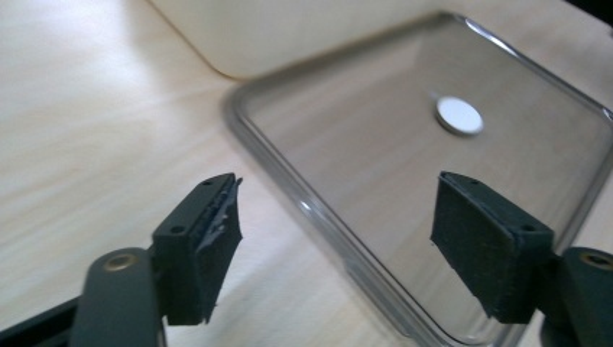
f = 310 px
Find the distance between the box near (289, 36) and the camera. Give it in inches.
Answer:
8.1 inches
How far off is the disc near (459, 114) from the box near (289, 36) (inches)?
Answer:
5.5 inches
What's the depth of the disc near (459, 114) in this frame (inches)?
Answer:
9.5 inches
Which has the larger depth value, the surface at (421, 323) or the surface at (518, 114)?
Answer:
the surface at (518, 114)
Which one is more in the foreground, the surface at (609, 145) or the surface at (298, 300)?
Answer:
the surface at (298, 300)
